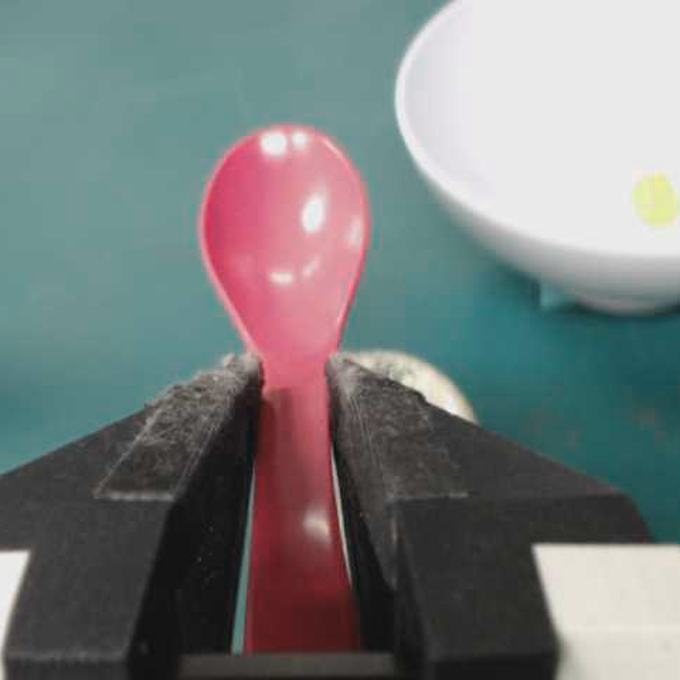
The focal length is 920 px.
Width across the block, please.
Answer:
About 1.5 cm
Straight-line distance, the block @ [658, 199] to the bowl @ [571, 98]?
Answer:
About 5.4 cm
